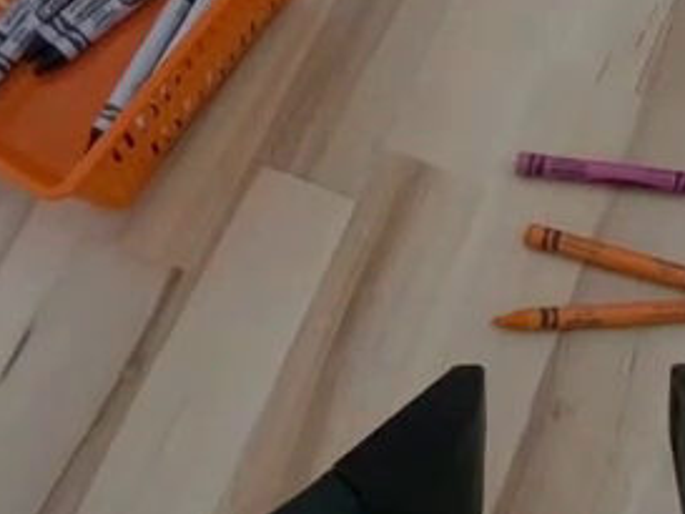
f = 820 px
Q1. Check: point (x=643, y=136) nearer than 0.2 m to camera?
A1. No.

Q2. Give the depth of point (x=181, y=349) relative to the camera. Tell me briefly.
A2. From where the picture was taken, point (x=181, y=349) is about 0.320 m away.

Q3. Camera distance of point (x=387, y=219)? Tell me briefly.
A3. Point (x=387, y=219) sits 0.327 m from the camera.

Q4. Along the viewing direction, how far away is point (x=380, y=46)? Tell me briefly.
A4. The range from the camera to point (x=380, y=46) is 0.350 m.

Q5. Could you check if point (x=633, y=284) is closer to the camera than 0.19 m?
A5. No.

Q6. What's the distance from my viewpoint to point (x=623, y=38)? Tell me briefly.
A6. Point (x=623, y=38) appears at a camera distance of 0.340 m.

